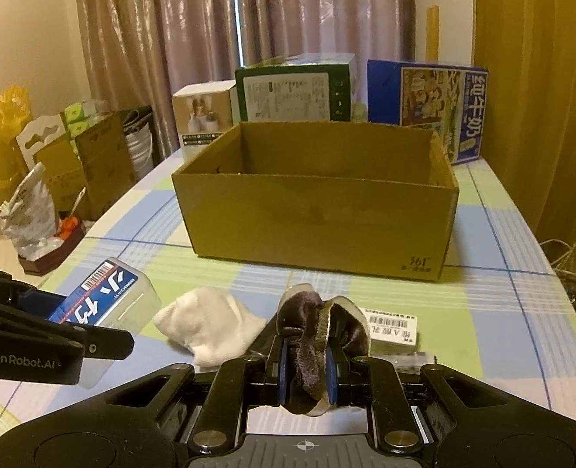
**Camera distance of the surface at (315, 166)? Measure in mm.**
Looking through the camera, the surface at (315, 166) is about 563 millimeters away.

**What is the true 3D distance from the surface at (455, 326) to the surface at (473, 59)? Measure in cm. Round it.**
The vector from the surface at (455, 326) to the surface at (473, 59) has a length of 64 centimeters.

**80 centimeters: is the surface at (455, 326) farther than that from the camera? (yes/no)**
No.

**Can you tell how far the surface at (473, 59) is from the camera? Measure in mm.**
Seen from the camera, the surface at (473, 59) lies at a depth of 599 millimeters.

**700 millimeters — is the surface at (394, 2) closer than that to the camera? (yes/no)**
No.

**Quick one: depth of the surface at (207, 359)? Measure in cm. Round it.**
The surface at (207, 359) lies at roughly 30 centimeters from the camera.

